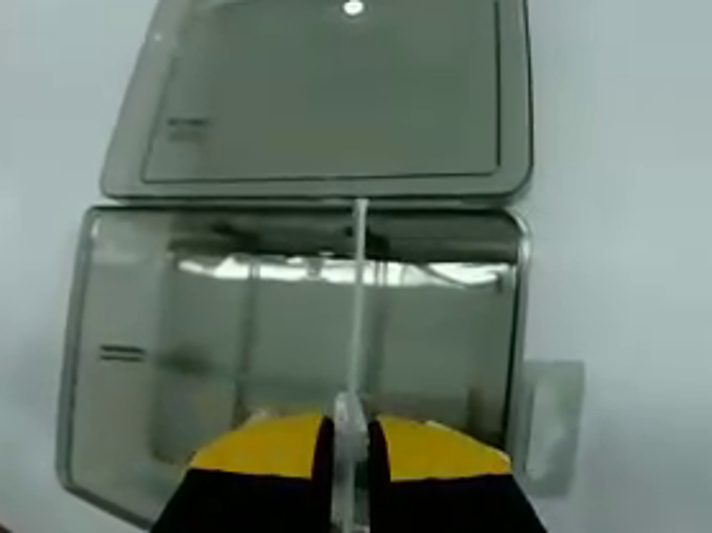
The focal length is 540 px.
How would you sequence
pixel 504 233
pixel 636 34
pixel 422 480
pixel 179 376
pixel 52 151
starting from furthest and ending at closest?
pixel 52 151 → pixel 179 376 → pixel 636 34 → pixel 504 233 → pixel 422 480

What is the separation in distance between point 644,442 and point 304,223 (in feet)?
0.442

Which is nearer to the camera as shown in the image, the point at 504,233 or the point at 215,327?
the point at 504,233

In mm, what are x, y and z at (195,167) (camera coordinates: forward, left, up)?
(199, 62, 37)

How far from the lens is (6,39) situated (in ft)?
1.100

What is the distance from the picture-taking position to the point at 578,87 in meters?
0.177

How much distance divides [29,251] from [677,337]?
32.0cm

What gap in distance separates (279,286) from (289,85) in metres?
0.077

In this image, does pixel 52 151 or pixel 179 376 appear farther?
pixel 52 151

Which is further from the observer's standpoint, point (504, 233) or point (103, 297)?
point (103, 297)

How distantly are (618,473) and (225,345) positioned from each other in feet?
0.507

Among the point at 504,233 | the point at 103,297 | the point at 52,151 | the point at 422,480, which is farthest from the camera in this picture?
the point at 52,151

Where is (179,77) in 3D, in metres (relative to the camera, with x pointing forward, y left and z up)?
(0.213, 0.076, 0.080)

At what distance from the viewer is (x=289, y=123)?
0.190 metres

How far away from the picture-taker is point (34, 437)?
0.254 meters

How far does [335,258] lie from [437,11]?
0.099m

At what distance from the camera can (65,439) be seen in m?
0.183

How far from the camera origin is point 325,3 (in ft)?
0.646

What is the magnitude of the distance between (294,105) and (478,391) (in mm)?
121

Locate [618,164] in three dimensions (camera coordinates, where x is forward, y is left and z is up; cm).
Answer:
(16.9, -9.1, 3.3)

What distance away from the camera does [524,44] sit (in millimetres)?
151

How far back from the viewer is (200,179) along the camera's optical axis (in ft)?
0.644

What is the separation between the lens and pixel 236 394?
0.209 metres
